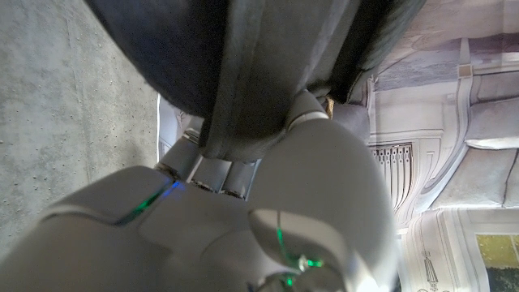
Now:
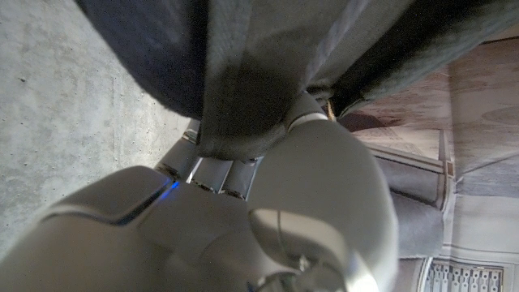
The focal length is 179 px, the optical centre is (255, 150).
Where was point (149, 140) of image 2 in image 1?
[113, 93]
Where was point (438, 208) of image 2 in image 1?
[364, 105]
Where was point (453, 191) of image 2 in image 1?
[373, 90]
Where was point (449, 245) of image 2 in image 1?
[375, 133]
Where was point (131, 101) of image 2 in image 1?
[89, 48]
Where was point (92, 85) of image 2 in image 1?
[44, 20]
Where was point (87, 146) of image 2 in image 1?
[48, 80]
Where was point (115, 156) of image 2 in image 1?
[79, 98]
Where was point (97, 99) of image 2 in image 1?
[52, 36]
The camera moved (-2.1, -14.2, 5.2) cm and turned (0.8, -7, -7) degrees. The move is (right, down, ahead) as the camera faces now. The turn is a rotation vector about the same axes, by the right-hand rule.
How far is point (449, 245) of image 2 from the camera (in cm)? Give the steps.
Same point in image 1: (375, 133)
Lens distortion: small, but non-square pixels can throw off triangulation
Depth by eye ≈ 30.5 cm
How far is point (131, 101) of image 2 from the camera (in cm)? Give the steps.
Same point in image 1: (89, 48)
Lens distortion: small, but non-square pixels can throw off triangulation
Depth by eye ≈ 38.1 cm
